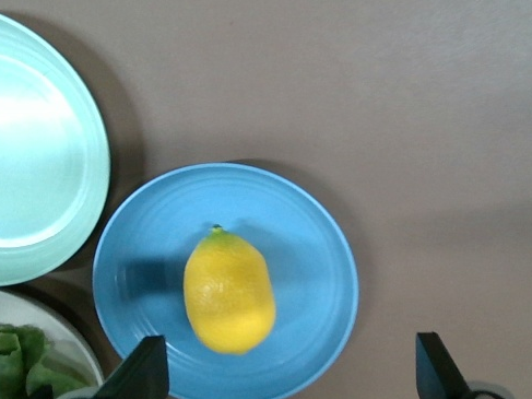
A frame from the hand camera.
Q: Estimate the width of the lemon: is it above 0.03 m? (Y/N)
A: Y
Q: Measured from the camera's view, what's the offset of the lemon at (x=228, y=297) from the blue plate at (x=151, y=235) in left/right, up/down and forward/back?
A: right by 0.070 m, down by 0.036 m, back by 0.046 m
Q: In the picture, does the path from the blue plate at (x=151, y=235) to the wrinkled dark green lettuce leaf go down or up?
A: down
